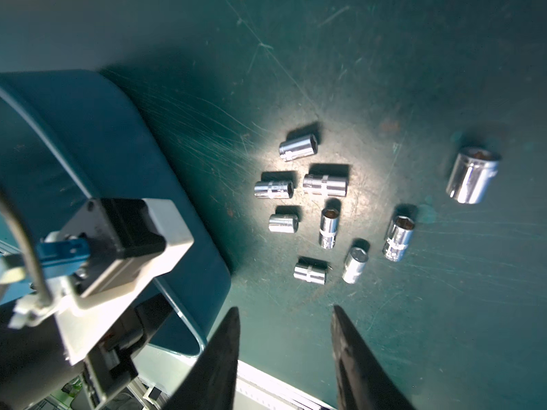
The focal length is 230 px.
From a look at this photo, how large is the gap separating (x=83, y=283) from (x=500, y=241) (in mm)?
208

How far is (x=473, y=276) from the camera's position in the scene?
0.139 meters

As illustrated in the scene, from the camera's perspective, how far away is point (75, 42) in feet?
0.532

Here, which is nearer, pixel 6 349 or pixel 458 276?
pixel 6 349

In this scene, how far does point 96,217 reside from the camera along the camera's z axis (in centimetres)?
9.8

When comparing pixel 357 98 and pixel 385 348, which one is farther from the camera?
pixel 385 348

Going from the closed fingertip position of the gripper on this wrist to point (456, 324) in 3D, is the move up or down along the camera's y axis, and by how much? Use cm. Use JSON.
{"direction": "down", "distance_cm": 3.1}

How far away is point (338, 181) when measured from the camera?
0.131 metres

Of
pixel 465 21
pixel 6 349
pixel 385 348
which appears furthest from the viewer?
pixel 385 348

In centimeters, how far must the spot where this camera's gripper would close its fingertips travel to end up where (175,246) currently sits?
6.0

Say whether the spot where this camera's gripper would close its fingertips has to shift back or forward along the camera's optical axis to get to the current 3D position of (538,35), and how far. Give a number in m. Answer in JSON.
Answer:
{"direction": "back", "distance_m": 0.017}

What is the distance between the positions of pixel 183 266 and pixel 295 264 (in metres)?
0.087

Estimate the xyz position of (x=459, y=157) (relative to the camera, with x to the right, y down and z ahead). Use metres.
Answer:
(0.087, -0.021, 0.105)

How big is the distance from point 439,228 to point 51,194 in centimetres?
30.4

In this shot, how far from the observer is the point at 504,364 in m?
0.166

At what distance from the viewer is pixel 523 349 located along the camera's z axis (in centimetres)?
15.3

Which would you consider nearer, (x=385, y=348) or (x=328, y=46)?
(x=328, y=46)

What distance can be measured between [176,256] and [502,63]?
0.536 feet

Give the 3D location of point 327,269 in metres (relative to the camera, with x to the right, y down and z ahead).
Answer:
(0.044, 0.048, 0.185)

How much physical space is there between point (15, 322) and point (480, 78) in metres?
0.227

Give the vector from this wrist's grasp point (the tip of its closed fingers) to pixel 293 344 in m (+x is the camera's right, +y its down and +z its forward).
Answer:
(0.021, 0.102, 0.172)

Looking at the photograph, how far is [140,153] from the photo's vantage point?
16.5 cm

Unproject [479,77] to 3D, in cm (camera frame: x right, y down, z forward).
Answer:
(8.6, -5.0, 9.2)

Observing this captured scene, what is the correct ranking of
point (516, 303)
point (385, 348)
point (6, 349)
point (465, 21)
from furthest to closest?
point (385, 348)
point (516, 303)
point (6, 349)
point (465, 21)

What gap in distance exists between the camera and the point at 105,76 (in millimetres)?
168

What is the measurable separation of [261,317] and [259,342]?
2.21 inches

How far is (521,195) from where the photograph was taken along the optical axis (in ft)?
0.355
